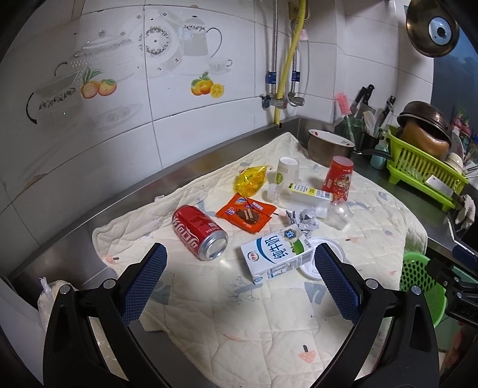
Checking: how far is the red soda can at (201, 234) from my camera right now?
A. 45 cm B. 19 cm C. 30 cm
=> C.
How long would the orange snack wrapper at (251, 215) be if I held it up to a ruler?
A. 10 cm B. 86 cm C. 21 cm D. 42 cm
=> A.
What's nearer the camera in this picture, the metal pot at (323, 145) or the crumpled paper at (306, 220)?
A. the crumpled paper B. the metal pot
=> A.
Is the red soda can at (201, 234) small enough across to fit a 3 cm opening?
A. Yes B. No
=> B.
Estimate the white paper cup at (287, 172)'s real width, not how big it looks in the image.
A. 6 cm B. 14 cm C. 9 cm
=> A.
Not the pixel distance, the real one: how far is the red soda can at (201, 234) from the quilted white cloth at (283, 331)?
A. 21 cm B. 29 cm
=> A.
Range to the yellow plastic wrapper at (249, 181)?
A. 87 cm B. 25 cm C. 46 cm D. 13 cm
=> C.
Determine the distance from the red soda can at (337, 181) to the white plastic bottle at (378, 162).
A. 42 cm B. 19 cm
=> A.
